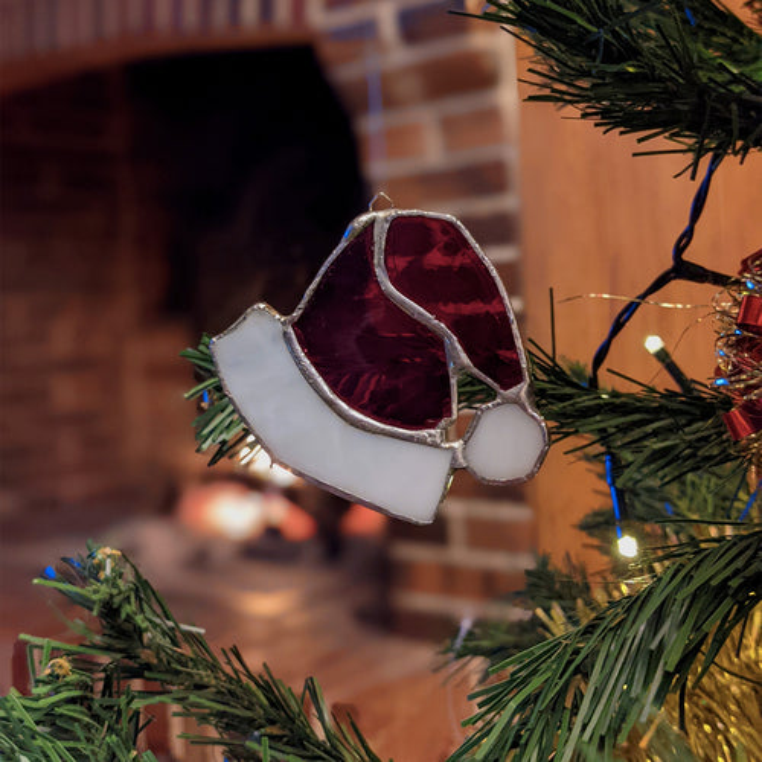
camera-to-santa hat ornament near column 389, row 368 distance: 39.0 cm.
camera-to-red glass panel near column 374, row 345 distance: 38.8 cm.
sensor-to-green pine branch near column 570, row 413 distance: 40.9 cm.
